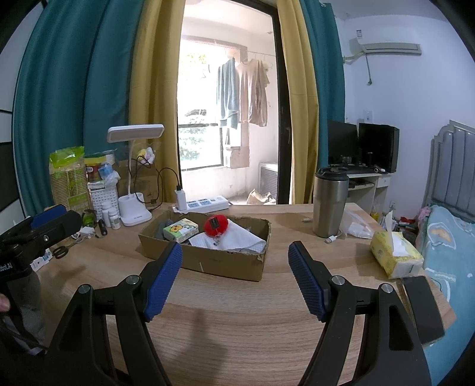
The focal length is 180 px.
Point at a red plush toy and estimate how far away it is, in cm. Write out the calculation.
Pixel: (216, 226)
Edge pixels: (206, 234), (226, 217)
Apparent size = sqrt((226 - 206)**2 + (234 - 217)**2) = 26 px
Physical size ~ 5.4 cm
Depth = focal length * physical size / apparent size = 180 * 5.4 / 26 = 37.4 cm
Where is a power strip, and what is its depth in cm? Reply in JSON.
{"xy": [205, 203], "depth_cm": 60.5}
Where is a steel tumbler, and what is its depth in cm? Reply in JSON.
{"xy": [330, 202], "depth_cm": 38.2}
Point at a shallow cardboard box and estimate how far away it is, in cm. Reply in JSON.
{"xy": [220, 264], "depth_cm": 29.9}
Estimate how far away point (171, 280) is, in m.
0.094
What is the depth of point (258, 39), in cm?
150.1
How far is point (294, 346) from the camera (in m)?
0.170
